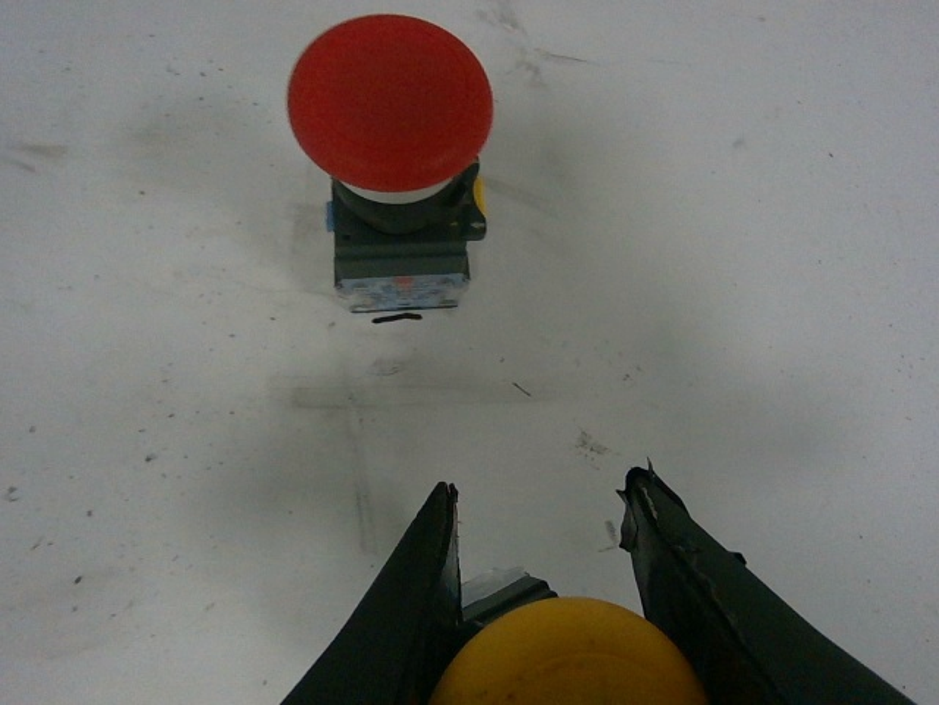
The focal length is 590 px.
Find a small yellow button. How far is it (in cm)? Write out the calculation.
Location: (572, 654)
Opposite edges: (459, 651), (680, 651)
Size in the image = 680 − 459 = 221 px
Real size ≈ 2.8 cm
Distance = focal length × real size / size in the image = 590 × 2.8 / 221 = 7.5 cm
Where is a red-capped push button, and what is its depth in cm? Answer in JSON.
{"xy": [389, 103], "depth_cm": 10.9}
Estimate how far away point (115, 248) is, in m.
0.174
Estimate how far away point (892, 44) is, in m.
0.225
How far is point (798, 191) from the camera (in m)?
0.201
